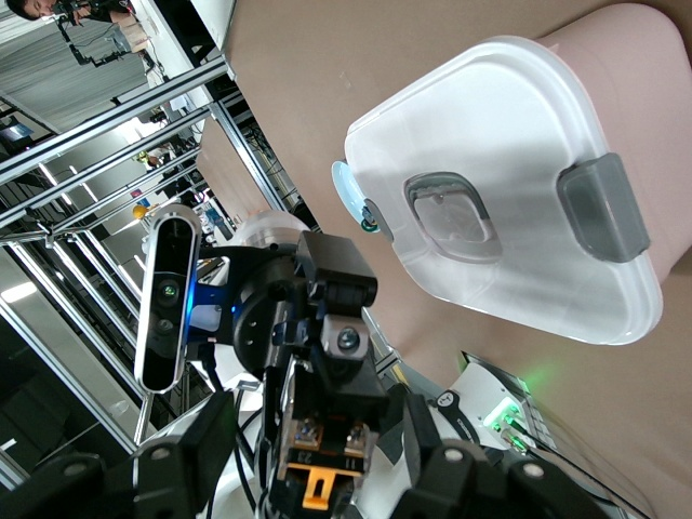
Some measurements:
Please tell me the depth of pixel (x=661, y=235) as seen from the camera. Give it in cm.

28.1

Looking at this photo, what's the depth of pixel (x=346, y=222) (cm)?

117.9

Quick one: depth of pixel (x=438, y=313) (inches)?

38.8

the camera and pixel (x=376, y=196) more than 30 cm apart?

Yep.

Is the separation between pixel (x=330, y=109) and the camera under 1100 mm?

Yep.

